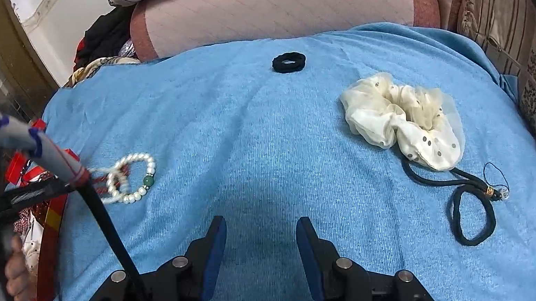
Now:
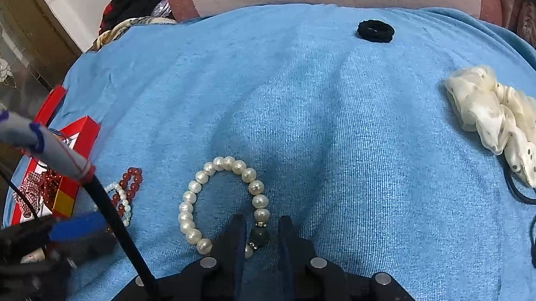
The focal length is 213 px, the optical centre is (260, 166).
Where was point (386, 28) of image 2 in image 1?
[299, 57]
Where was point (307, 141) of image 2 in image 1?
[216, 159]
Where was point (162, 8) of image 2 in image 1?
[127, 48]
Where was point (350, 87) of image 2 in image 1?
[251, 116]
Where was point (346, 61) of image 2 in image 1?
[256, 94]
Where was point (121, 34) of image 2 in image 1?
[93, 72]
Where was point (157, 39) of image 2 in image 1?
[123, 78]
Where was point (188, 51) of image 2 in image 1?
[146, 92]
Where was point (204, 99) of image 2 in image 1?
[153, 134]
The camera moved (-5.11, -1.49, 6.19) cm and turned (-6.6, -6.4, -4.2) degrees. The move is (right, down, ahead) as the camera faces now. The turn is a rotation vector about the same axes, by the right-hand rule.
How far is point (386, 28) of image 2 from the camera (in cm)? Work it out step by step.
In image 1: (299, 57)
Lens distortion: too large to triangulate
Depth: about 17.1 cm
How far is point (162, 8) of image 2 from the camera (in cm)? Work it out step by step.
In image 1: (127, 48)
Lens distortion: too large to triangulate
Depth: about 40.8 cm
